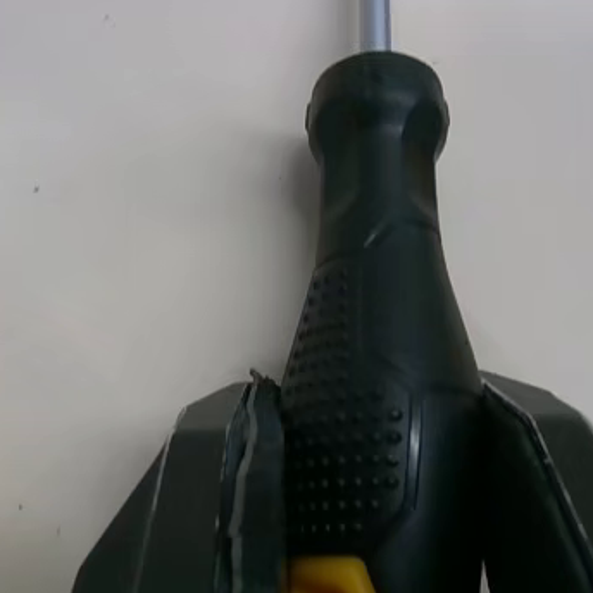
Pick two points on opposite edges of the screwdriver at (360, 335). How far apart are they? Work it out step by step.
True size ≈ 2.2 cm
Endpoints: (295, 335), (466, 335)
Size in the image = 466 - 295 = 171 px
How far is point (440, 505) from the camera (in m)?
0.076
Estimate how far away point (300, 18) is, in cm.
11.8
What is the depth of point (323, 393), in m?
0.082
